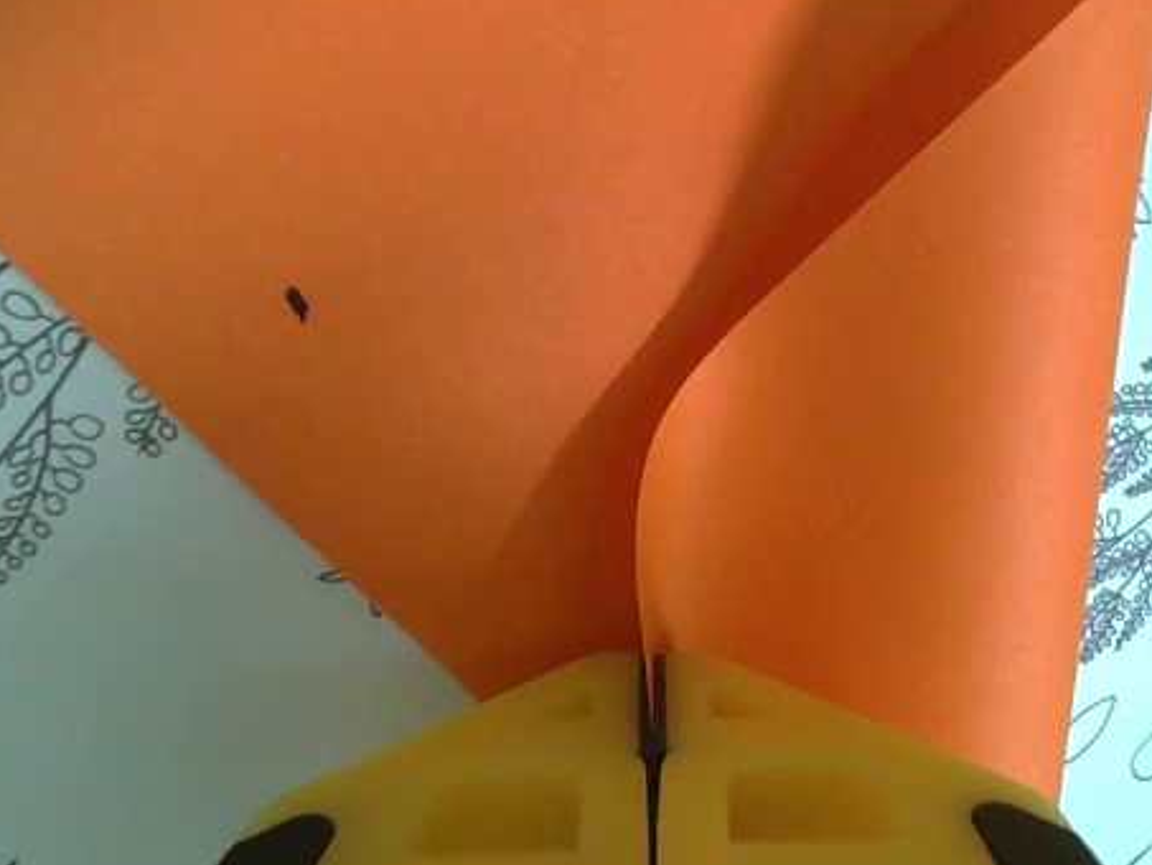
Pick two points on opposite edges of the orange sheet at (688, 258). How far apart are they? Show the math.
Real span ≈ 9.7 cm
Edge pixels: (13, 258), (1125, 258)
Span in the image = 1125 − 13 = 1112 px
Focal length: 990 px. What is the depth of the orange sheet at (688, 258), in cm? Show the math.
Distance from the camera = focal length × real span / span in the image = 990 × 9.7 / 1112 = 8.6 cm
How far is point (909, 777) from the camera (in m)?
0.067
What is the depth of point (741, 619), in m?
0.092
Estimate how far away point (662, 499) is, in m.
0.090
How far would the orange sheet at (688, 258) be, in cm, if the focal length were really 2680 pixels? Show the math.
Distance from the camera = focal length × real span / span in the image = 2680 × 9.7 / 1112 = 23.4 cm
